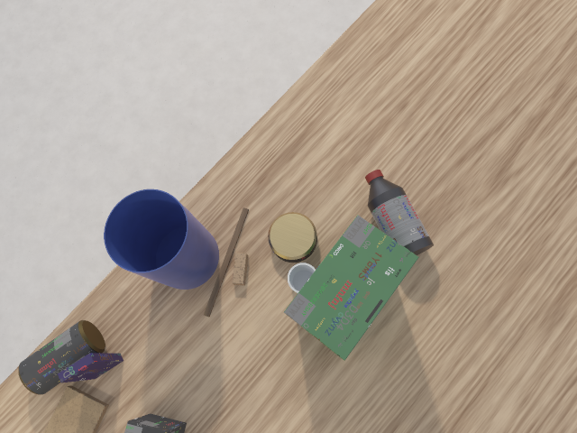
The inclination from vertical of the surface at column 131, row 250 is 0°.
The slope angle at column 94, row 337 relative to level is 90°.
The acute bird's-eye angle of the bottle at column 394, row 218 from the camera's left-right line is 67°.
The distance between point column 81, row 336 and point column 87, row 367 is 65 mm.
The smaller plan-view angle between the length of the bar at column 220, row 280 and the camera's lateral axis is 72°.
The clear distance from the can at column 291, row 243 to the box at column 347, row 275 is 51 mm.
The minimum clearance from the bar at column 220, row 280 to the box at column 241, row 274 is 9 mm.
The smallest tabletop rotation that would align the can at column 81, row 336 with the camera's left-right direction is 35°.
